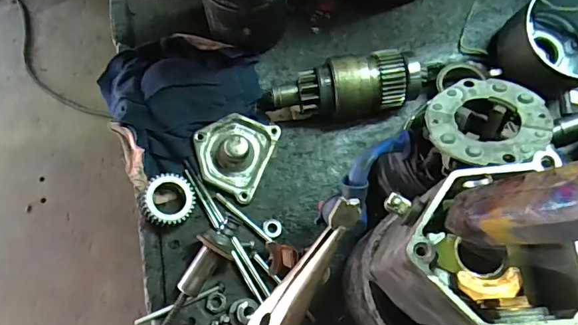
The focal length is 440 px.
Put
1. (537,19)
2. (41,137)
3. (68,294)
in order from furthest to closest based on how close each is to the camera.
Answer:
(41,137) → (68,294) → (537,19)

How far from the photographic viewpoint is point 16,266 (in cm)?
118.8

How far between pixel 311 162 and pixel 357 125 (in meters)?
0.060

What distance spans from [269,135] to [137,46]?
0.538 feet

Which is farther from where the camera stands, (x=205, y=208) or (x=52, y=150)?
(x=52, y=150)

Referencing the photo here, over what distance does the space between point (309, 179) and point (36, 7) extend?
1.539 m

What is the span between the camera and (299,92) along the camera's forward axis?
0.417 metres

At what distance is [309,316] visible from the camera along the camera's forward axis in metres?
0.395

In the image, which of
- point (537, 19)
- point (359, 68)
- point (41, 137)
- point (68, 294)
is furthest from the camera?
point (41, 137)

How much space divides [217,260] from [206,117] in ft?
0.459

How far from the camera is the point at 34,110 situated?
133.8 cm

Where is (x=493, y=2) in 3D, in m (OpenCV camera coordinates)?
(0.208, -0.162, 0.482)

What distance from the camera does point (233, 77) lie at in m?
0.447

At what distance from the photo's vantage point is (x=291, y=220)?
415 millimetres

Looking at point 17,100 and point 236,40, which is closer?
point 236,40

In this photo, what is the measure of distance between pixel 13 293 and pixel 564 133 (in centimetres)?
130.9

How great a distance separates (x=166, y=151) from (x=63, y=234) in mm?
1004

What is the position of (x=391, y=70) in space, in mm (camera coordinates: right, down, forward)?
(91, -82, 410)

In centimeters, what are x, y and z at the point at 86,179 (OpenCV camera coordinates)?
(-61.3, 5.2, 128.0)

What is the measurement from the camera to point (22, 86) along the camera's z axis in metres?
1.364

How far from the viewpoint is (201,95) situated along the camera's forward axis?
431mm

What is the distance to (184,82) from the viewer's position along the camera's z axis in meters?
0.431

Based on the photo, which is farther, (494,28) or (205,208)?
(494,28)
